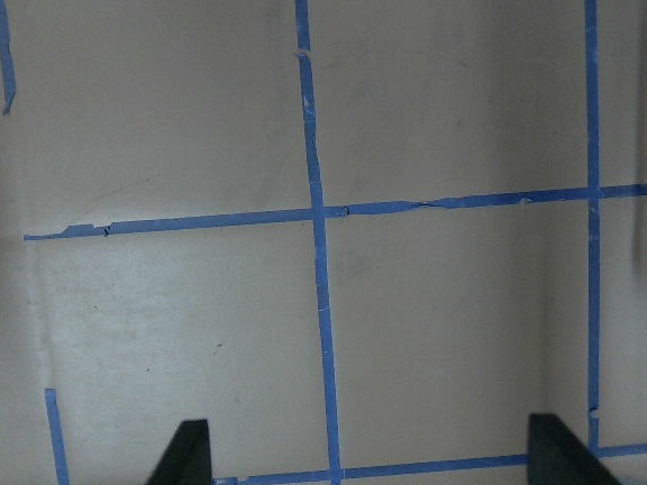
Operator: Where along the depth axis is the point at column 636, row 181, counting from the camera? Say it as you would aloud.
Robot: Seventeen inches
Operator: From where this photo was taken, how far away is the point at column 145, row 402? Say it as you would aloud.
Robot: Eighteen inches
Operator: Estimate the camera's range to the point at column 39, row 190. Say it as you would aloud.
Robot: Seventeen inches
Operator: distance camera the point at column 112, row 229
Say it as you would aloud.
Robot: Seventeen inches
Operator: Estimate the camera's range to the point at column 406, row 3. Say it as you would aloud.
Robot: Seventeen inches
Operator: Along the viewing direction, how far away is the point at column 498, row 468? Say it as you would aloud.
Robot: Nineteen inches
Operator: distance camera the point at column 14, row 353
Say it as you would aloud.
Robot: Eighteen inches
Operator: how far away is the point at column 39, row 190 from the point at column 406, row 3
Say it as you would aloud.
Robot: Thirteen inches
